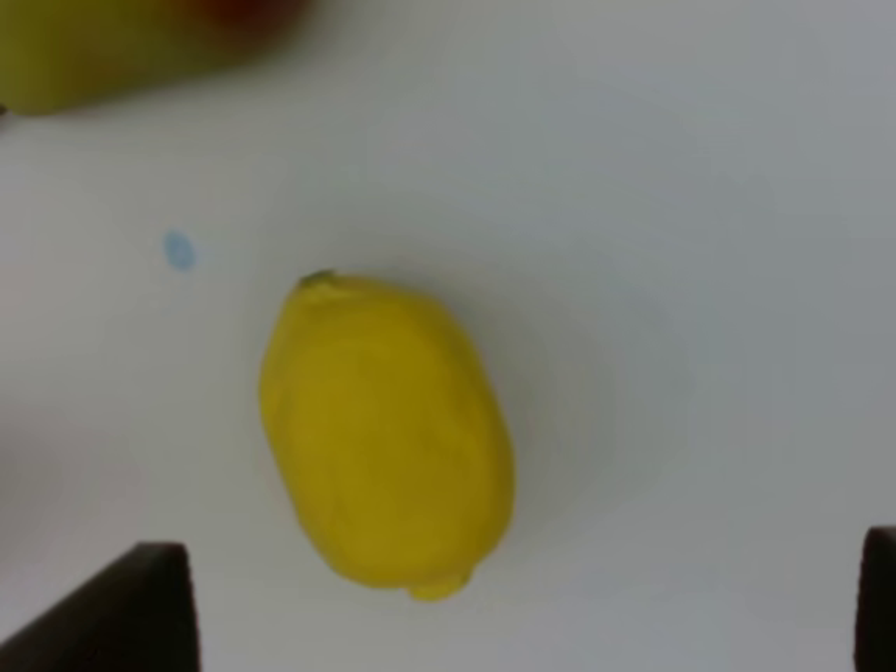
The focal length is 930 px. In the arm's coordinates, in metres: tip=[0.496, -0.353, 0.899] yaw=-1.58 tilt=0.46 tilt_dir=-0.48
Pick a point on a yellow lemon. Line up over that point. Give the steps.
Yellow lemon: at (386, 434)
Where the gripper would land: (414, 481)
Error right in the picture ≈ -0.007 m
Error up in the picture ≈ 0.011 m
Picture right, in the arm's axes = (cos(yaw), sin(yaw)) = (cos(-1.58), sin(-1.58)) = (-0.009, -1.000)
Picture up, in the arm's axes = (-sin(yaw), cos(yaw)) = (1.000, -0.009)
Move = error right × picture right + error up × picture up = -0.007 × (-0.009, -1.000) + 0.011 × (1.000, -0.009) = (0.011, 0.007) m
New position = tip + move = (0.496, -0.353) + (0.011, 0.007) = (0.507, -0.346) m
Length of the move = √(0.011² + 0.007²) = 0.013 m
Already lined up (within 0.02 m)? 0.013 < 0.02, so yes
